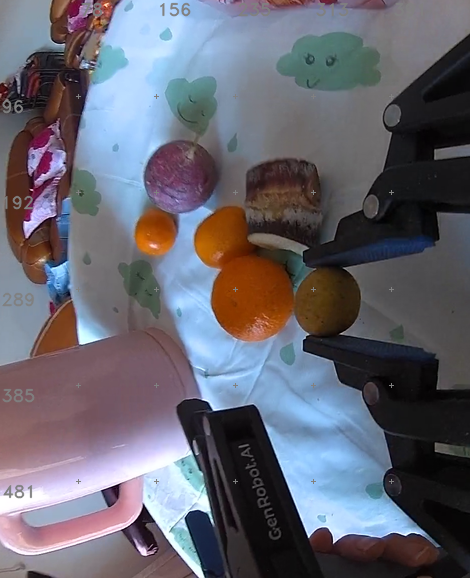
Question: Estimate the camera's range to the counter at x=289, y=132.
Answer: 16.0 cm

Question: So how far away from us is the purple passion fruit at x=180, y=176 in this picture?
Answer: 18.3 cm

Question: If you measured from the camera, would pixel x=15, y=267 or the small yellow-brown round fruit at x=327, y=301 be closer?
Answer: the small yellow-brown round fruit at x=327, y=301

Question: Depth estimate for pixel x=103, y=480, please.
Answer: 20.6 cm

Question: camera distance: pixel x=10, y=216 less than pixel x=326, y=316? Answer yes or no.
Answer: no

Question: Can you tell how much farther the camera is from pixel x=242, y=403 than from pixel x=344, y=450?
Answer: 6.1 cm

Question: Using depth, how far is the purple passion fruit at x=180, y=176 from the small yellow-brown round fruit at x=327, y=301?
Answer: 12.7 cm

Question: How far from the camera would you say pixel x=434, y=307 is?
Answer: 11.3 cm

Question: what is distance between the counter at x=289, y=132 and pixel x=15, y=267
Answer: 278.5 cm

